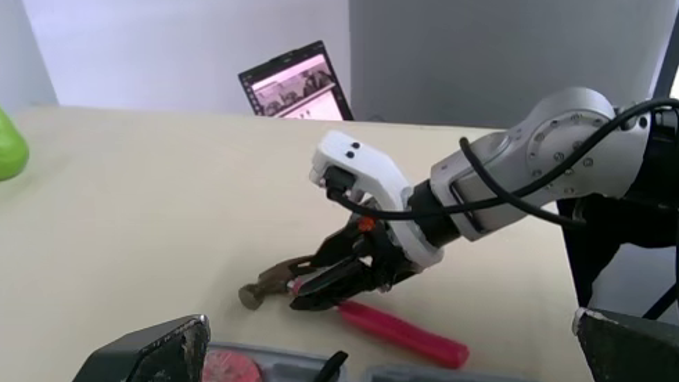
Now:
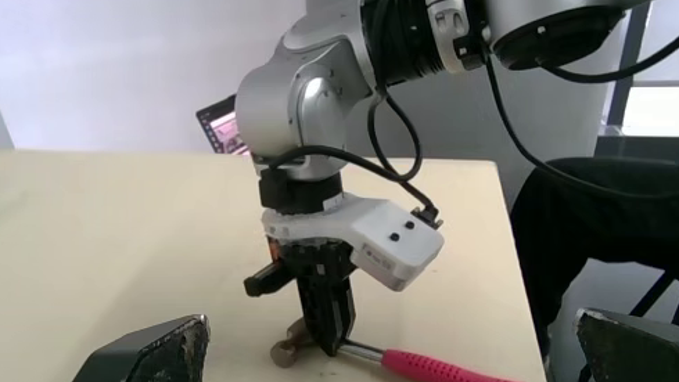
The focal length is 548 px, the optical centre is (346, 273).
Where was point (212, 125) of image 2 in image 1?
[254, 87]
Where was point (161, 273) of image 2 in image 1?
[209, 229]
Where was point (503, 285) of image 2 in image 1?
[547, 254]
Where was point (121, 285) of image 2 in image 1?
[170, 240]
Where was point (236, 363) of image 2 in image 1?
[284, 317]
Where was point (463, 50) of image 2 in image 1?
moved
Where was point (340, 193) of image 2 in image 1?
moved
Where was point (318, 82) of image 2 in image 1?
moved
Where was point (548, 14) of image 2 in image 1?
moved
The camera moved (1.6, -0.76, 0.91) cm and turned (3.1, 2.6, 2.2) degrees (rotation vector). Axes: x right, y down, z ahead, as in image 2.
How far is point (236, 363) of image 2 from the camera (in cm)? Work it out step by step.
Same point in image 1: (284, 317)
Lens distortion: small
Without the rotation = (284, 317) rotated by (-3.1, -2.6, -2.2) degrees = (261, 350)
Parallax in x = 261 - 236 = 25 px
Pixels from centre = 261 - 346 = -85 px
Depth = (focal length * move right - pixels from centre * move ahead) / parallax = (548 * 1.6 - (-85) * 0.91) / 25 = (876.8 - (-77.35)) / 25 = 954.15 / 25 = 38.2 cm
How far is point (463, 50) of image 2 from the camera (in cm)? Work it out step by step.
Same point in image 1: it moved, so can't triangulate
Depth by eye ~ 30.0 cm
